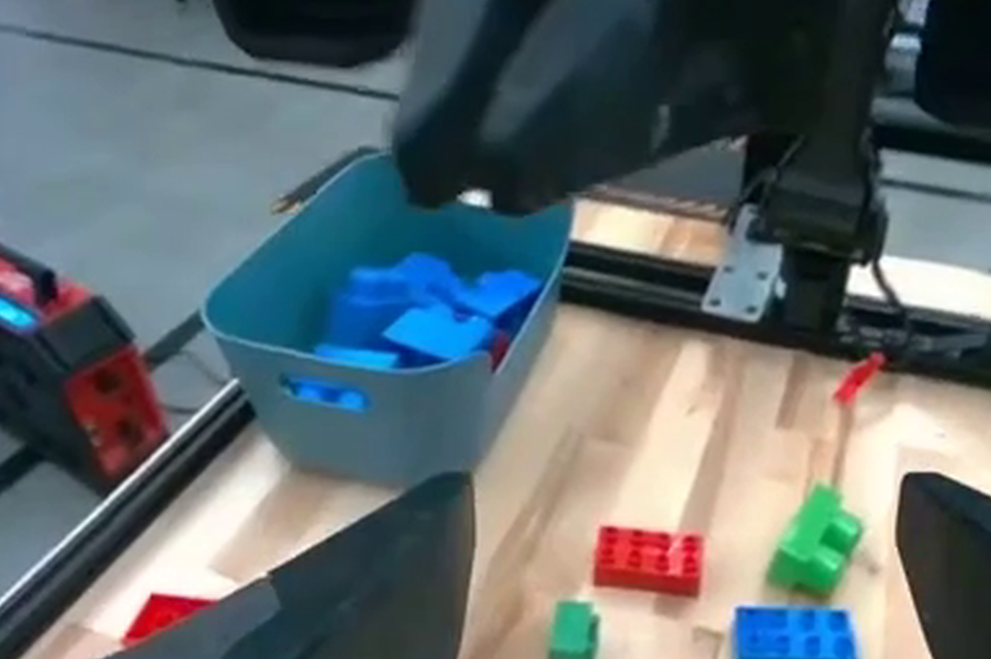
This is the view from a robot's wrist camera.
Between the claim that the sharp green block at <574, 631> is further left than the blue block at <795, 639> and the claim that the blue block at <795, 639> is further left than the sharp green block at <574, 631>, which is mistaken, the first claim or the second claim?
the second claim
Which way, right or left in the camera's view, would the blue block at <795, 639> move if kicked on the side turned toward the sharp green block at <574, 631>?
right
